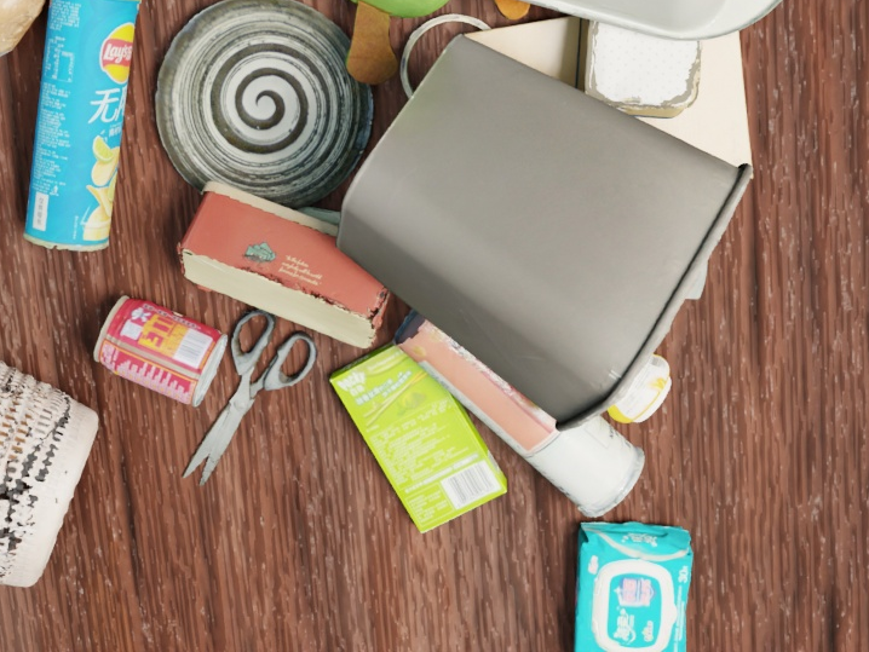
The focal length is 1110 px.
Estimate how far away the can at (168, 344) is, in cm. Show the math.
Edge pixels: (102, 325), (216, 373)
Physical span across the view: about 10.3 cm
Span in pixels = sqrt((216 - 102)^2 + (373 - 325)^2) = 124 px
Depth = focal length * physical span / span in pixels = 1110 * 10.3 / 124 = 92.2 cm
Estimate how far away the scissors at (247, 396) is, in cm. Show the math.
Edge pixels: (269, 313), (201, 484)
Physical span across the view: about 15.9 cm
Span in pixels = sqrt((269 - 201)^2 + (484 - 313)^2) = 184 px
Depth = focal length * physical span / span in pixels = 1110 * 15.9 / 184 = 95.9 cm
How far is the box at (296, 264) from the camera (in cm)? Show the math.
Edge pixels: (189, 224), (387, 301)
Physical span across the view: about 16.9 cm
Span in pixels = sqrt((387 - 189)^2 + (301 - 224)^2) = 212 px
Depth = focal length * physical span / span in pixels = 1110 * 16.9 / 212 = 88.5 cm
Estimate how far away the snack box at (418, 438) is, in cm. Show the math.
Edge pixels: (372, 352), (468, 511)
Physical span across the view: about 15.6 cm
Span in pixels = sqrt((468 - 372)^2 + (511 - 352)^2) = 186 px
Depth = focal length * physical span / span in pixels = 1110 * 15.6 / 186 = 93.1 cm
